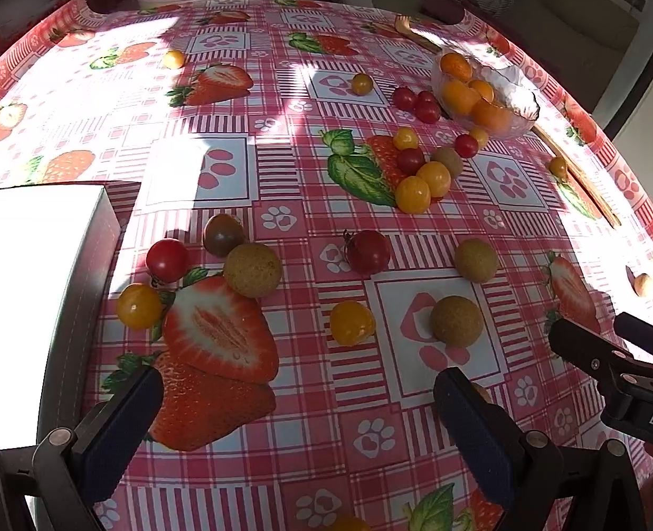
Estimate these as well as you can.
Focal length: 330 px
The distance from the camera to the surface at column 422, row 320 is 16.6cm.
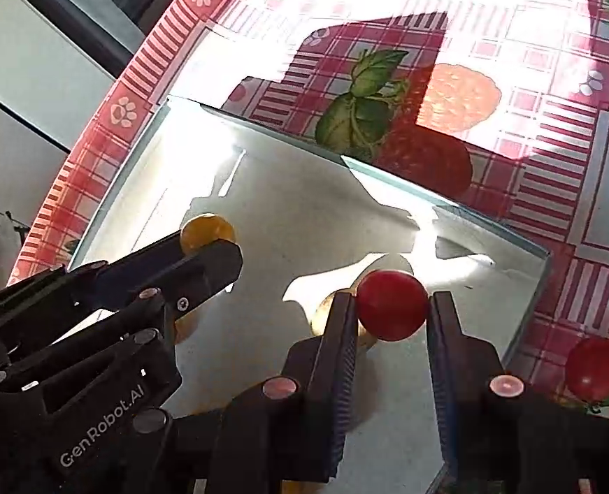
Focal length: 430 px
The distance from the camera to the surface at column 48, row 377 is 9.8cm.
